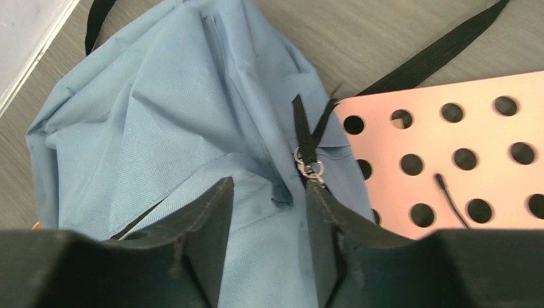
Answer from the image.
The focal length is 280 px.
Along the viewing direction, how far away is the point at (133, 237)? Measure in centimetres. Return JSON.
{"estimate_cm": 7}

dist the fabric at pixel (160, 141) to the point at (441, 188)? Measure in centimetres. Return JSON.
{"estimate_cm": 22}

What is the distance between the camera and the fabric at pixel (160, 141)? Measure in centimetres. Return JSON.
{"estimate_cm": 19}

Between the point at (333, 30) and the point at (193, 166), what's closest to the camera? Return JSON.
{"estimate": "point at (193, 166)"}

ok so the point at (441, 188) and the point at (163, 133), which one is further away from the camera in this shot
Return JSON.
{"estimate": "point at (441, 188)"}

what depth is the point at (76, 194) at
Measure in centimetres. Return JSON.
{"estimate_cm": 23}

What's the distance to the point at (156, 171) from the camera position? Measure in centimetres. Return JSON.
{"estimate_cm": 19}

